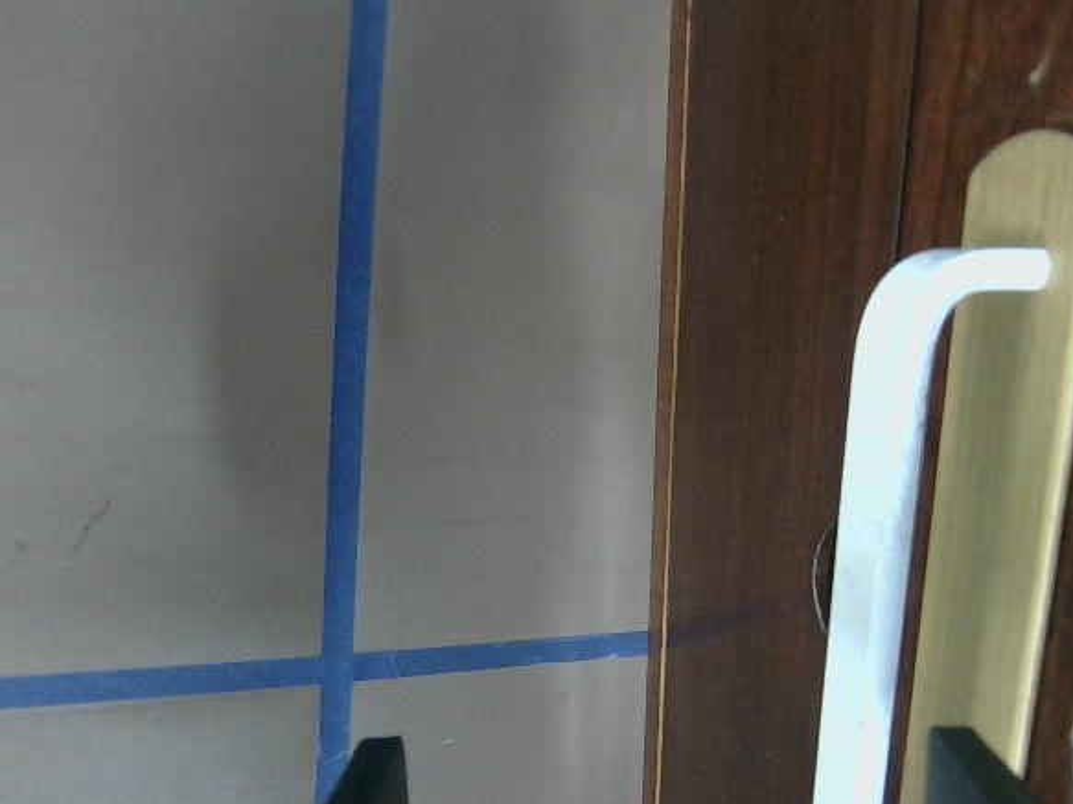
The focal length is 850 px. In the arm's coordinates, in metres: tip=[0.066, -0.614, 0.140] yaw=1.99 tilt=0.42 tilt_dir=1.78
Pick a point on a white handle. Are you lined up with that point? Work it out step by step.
White handle: at (913, 298)
Where the gripper would land: (467, 544)
Offset right in the picture ~ 0.040 m
Offset up in the picture ~ 0.082 m
Picture right, in the arm's axes = (cos(yaw), sin(yaw)) = (cos(1.99), sin(1.99)) = (-0.407, 0.913)
Picture up, in the arm's axes = (-sin(yaw), cos(yaw)) = (-0.913, -0.407)
Move = offset right * picture right + offset up * picture up = 0.040 * (-0.407, 0.913) + 0.082 * (-0.913, -0.407) = (-0.091, 0.003) m
Target = tip + move = (0.066, -0.614) + (-0.091, 0.003) = (-0.025, -0.611) m
Length of the move = sqrt((-0.091)**2 + 0.003**2) = 0.091 m
Lined up (within 0.02 m)? 0.091 >= 0.02, so no
